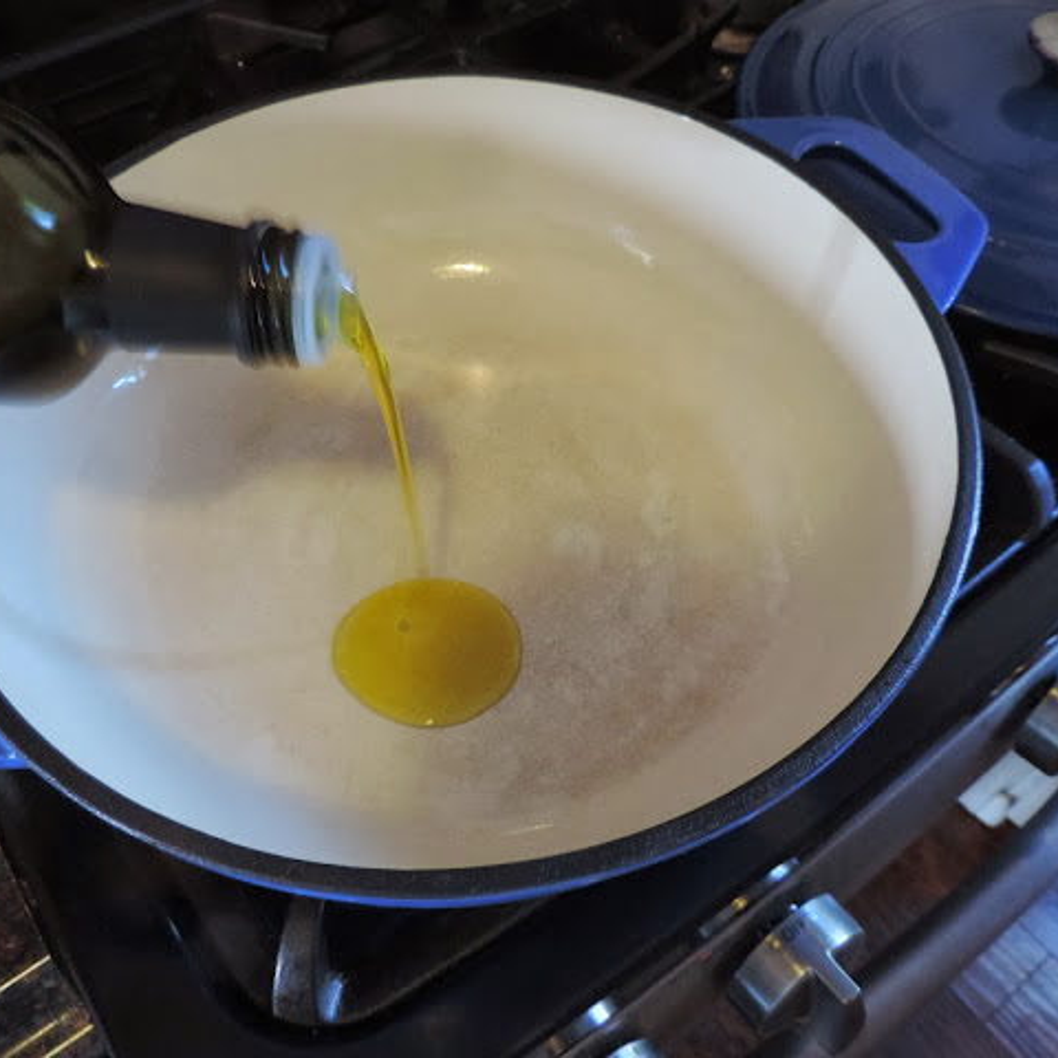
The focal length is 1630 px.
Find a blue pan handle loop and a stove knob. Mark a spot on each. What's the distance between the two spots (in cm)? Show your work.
Blue pan handle loop: pixel (907, 179), depth ≈ 50.1 cm
Stove knob: pixel (805, 975), depth ≈ 43.4 cm
Difference in the image plane ≈ 23.0 cm
Depth difference = 50.1 - 43.4 = 6.7 cm
Total distance = √(difference in the image plane² + depth difference²) = √(23.0² + 6.7²) = 24.0 cm
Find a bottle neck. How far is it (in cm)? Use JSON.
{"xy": [217, 287], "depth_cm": 41.2}
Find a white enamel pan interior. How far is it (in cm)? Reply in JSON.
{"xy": [552, 483], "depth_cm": 52.8}
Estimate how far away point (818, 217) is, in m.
0.500
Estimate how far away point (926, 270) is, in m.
0.481
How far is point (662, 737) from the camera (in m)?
0.458
